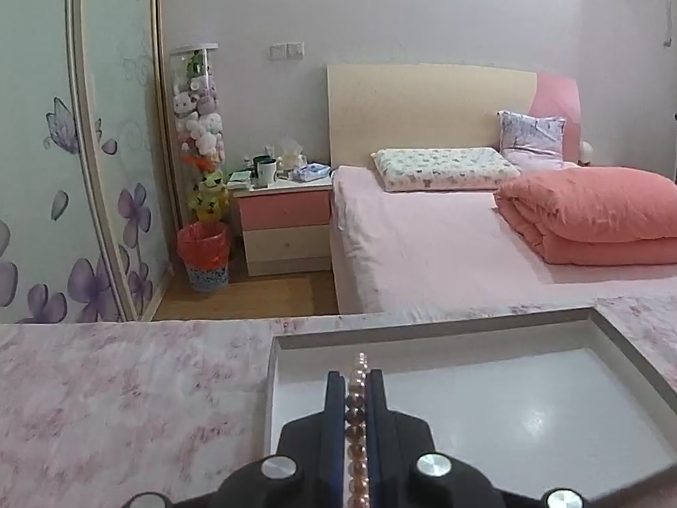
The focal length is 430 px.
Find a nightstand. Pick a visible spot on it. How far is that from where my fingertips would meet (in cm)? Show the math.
Where the fingertips would meet: at (353, 391), depth ~ 13.1 cm
Nightstand: at (285, 218), depth ~ 195.5 cm
Ahead = object depth - fingertip depth = 195.5 - 13.1 = 182.4 cm
Right of the fingertips ~ -32.4 cm
Down from the fingertips ~ -32.8 cm
Total distance = sqrt(ahead**2 + right**2 + down**2) = sqrt(182.4**2 + (-32.4)**2 + (-32.8)**2) = 188.1 cm
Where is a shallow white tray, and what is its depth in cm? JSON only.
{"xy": [545, 402], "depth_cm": 32.0}
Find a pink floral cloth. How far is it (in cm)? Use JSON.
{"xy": [54, 423], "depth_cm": 29.1}
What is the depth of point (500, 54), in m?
2.01
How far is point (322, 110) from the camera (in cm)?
207.7
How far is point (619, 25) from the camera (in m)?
1.93
